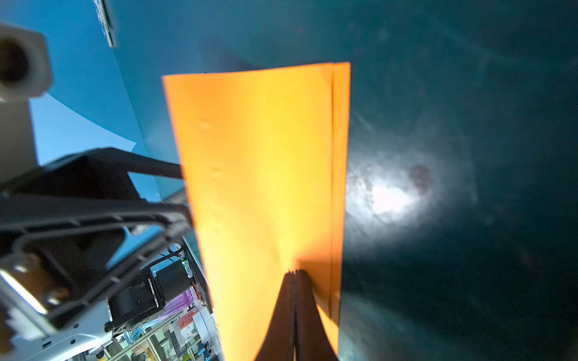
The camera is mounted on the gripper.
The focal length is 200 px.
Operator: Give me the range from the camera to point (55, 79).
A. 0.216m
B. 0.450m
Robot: B
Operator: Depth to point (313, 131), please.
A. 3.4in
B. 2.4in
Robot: B
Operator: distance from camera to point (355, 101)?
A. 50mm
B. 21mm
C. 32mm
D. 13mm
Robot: A
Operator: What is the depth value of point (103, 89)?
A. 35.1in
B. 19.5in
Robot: B
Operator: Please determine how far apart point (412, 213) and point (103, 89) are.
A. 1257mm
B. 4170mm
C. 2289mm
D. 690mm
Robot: D
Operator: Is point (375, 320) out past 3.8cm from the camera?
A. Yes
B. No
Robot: A
